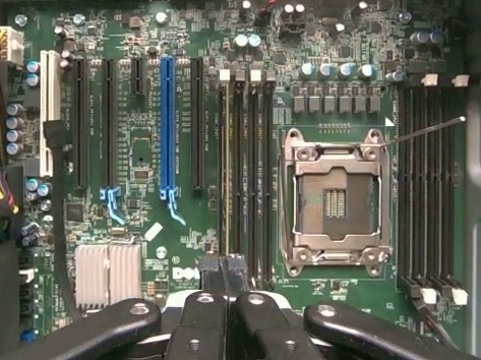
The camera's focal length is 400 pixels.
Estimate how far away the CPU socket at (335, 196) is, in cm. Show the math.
True span: about 8.4 cm
Edges: (335, 143), (335, 264)
Span in the image = 264 - 143 = 121 px
Distance = focal length * true span / span in the image = 400 * 8.4 / 121 = 27.8 cm
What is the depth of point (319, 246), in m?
0.28
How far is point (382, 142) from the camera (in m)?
0.28
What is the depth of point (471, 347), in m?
0.28
